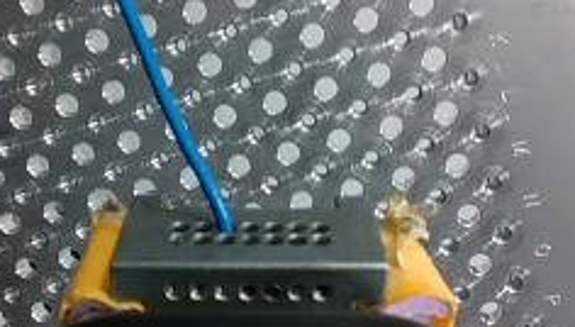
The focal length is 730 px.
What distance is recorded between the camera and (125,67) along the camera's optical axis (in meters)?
0.28

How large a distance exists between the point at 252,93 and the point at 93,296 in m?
0.18

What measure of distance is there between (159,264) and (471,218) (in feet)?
0.63

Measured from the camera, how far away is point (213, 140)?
284 mm

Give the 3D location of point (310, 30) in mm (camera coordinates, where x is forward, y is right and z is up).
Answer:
(272, 8, 49)

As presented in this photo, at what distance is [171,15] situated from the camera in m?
0.28

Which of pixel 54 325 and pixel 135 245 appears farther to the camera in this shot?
pixel 54 325

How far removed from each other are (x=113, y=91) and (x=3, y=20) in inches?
1.99

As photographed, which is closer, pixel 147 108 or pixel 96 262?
pixel 96 262

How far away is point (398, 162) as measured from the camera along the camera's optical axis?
279 mm

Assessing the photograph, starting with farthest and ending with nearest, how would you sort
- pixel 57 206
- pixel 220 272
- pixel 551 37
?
1. pixel 57 206
2. pixel 551 37
3. pixel 220 272

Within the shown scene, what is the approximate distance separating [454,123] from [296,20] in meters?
0.07

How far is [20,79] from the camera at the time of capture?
0.28 meters

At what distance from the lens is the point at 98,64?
28.2 cm

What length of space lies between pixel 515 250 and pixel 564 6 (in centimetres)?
9.0

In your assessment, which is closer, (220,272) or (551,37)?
(220,272)

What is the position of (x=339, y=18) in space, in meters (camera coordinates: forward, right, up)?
(0.271, 0.019, 0.053)

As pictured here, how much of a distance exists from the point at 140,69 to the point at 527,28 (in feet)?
0.47

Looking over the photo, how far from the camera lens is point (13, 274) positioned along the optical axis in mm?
302

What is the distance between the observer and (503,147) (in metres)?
0.28

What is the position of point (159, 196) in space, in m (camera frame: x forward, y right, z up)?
(0.290, -0.051, -0.013)

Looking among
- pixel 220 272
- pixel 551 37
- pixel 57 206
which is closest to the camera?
pixel 220 272

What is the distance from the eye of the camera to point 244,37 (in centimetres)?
27.5
